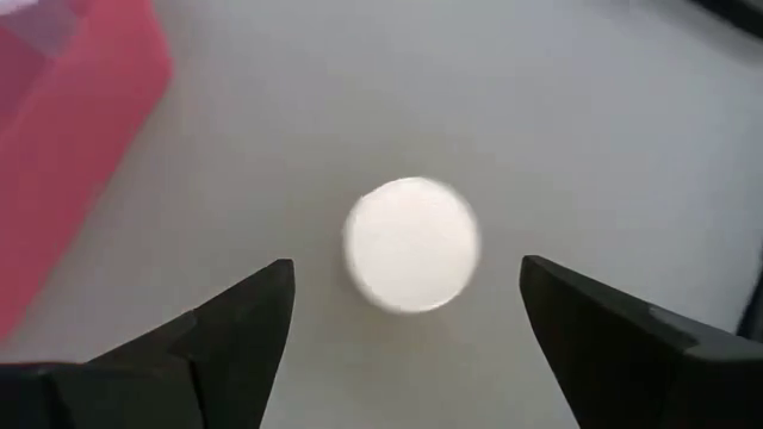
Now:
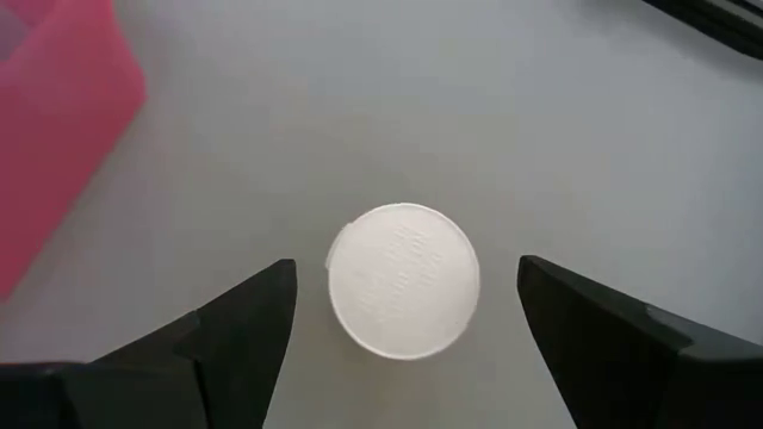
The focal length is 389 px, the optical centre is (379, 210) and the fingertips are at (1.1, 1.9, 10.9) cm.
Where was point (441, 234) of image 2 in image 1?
[450, 207]
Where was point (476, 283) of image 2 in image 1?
[477, 254]
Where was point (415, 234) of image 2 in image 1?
[427, 207]
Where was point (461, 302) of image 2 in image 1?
[464, 268]
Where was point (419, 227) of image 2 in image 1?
[431, 199]
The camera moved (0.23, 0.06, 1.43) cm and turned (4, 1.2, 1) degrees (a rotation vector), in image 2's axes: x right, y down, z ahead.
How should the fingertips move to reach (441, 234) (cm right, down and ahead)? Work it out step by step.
In image 1: (450, 207)
Lens distortion: small
With the camera's turn undone = (450, 207) rotated by (-4, -1.2, -1) degrees = (442, 233)
Disparity in x = 442 - 441 = 1 px, too small to triangulate
Estimated depth ≈ 12.2 cm
Right of the camera = (x - centre x) * depth / focal length = (441 - 379) * 12.2 / 389 = 1.9 cm
Down from the camera = (y - centre y) * depth / focal length = (234 - 210) * 12.2 / 389 = 0.8 cm
From the fingertips = (right, down, depth) - fingertips = (1.9, 0.8, 12.2) - (1.1, 1.9, 10.9) = (0.8, -1.1, 1.3) cm
Is that point where the fingertips would close? no
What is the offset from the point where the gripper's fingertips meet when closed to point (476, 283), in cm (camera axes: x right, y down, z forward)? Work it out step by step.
In image 1: (477, 254)
Lens distortion: small
With the camera's turn undone = (477, 254) rotated by (-4, -1.2, -1) degrees = (470, 280)
Disparity in x = 470 - 476 = -6 px, too small to triangulate
Estimated depth ≈ 12.0 cm
Right of the camera = (x - centre x) * depth / focal length = (476 - 379) * 12.0 / 389 = 3.0 cm
Down from the camera = (y - centre y) * depth / focal length = (283 - 210) * 12.0 / 389 = 2.3 cm
From the fingertips = (right, down, depth) - fingertips = (3.0, 2.3, 12.0) - (1.1, 1.9, 10.9) = (1.9, 0.4, 1.1) cm
Is that point where the fingertips would close? maybe
